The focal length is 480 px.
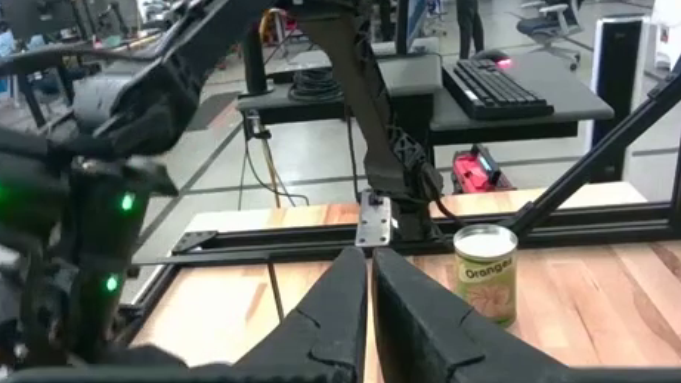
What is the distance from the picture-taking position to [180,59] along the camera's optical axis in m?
0.345

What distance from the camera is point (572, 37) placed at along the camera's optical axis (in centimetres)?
427.7

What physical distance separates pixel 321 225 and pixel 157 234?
6.876ft

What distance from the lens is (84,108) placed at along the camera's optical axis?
12.73 inches

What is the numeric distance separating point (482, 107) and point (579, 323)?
543mm

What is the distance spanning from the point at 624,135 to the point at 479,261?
0.852ft

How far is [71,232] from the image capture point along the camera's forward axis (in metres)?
0.311

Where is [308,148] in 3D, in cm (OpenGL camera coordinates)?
(-24.3, 31.4, -350.0)

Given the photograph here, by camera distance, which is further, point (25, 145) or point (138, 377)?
point (25, 145)

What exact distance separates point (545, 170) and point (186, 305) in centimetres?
226.4

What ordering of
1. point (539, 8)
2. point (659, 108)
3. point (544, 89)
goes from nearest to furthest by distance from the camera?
point (659, 108), point (544, 89), point (539, 8)

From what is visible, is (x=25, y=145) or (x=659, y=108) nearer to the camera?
(x=25, y=145)

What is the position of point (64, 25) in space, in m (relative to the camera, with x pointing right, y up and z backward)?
(-2.190, 1.310, -3.667)

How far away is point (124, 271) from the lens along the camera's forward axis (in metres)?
0.340

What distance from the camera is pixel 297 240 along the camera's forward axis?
0.750 meters

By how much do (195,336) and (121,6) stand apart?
4857 mm

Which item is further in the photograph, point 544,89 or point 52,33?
point 52,33

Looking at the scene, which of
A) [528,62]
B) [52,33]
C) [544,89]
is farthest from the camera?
[52,33]

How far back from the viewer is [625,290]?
22.43 inches

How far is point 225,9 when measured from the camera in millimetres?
373

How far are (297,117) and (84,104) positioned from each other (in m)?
0.742

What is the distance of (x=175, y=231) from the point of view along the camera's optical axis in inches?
102.81

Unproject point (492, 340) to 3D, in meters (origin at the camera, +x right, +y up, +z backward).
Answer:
(0.020, -0.020, -0.065)
